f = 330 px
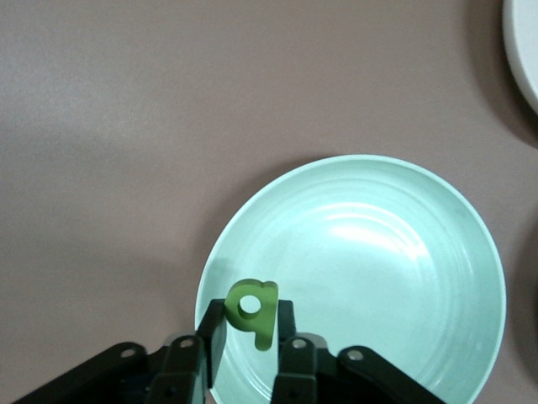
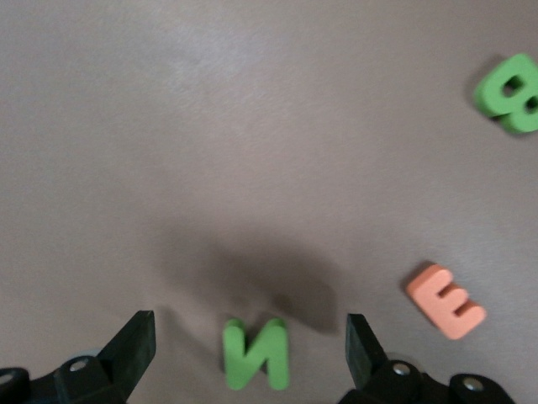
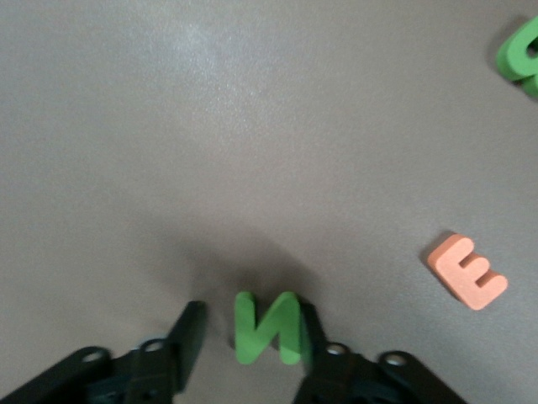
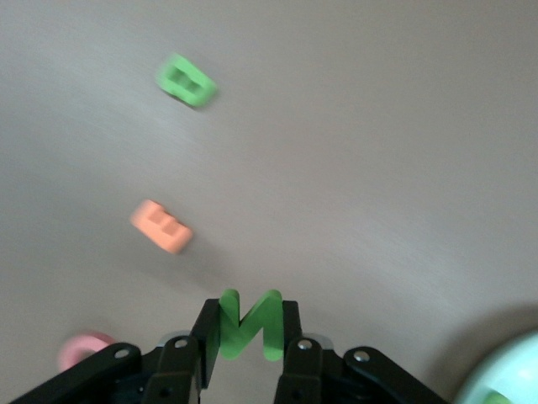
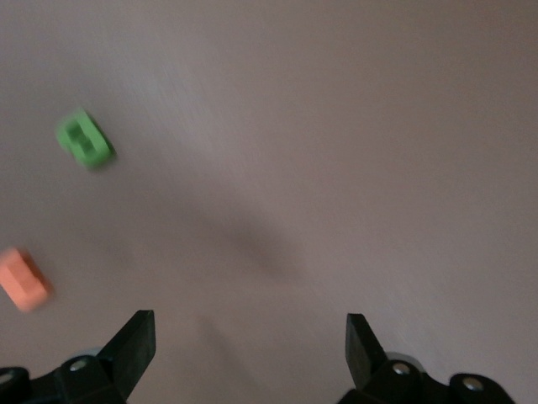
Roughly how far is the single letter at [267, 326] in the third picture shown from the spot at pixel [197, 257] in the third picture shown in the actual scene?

4.5cm

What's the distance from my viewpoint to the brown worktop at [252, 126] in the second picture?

15.1cm

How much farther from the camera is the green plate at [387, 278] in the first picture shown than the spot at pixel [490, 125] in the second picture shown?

7.7cm

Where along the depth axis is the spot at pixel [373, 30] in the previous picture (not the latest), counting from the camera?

22.7cm

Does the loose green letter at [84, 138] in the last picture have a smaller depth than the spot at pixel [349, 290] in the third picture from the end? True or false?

false

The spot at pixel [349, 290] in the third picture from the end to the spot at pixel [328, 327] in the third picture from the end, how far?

2.0cm

